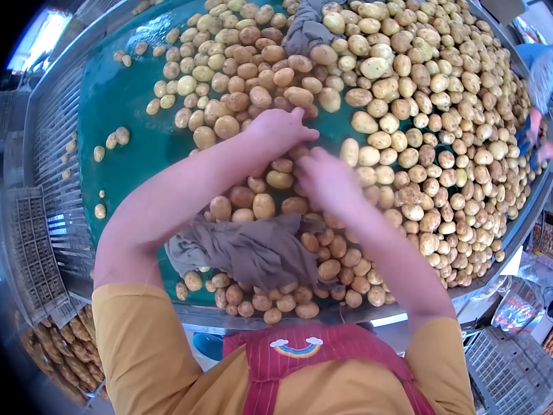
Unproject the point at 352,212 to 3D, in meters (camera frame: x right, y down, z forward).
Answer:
(0.107, 0.007, 0.288)

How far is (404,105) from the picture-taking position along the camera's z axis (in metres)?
0.319

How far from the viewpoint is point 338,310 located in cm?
44.9

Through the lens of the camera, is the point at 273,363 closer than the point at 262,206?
Yes

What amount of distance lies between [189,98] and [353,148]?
1.143 feet

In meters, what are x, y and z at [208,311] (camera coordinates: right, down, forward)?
(-0.184, 0.267, 0.486)

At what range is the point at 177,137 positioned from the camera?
421mm

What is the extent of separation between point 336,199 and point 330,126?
6.96 inches

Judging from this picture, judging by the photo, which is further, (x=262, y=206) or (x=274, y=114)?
(x=262, y=206)

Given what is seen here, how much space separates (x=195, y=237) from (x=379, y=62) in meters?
0.479

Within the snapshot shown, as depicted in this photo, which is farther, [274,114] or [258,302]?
[258,302]

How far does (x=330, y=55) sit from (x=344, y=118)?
0.133 m

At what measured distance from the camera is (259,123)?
0.288 m

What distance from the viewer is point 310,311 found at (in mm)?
423

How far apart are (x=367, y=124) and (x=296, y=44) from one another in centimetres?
20.9

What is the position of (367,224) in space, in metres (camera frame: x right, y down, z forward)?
(0.128, 0.024, 0.278)

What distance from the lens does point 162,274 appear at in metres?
0.509

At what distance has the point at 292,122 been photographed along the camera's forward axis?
12.60 inches

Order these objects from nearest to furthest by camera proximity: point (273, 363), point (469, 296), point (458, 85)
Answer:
point (273, 363) → point (458, 85) → point (469, 296)

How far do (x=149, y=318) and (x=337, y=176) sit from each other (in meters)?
0.297

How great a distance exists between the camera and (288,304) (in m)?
0.441

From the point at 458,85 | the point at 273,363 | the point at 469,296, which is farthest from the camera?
the point at 469,296

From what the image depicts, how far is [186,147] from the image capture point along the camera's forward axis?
42.4 cm
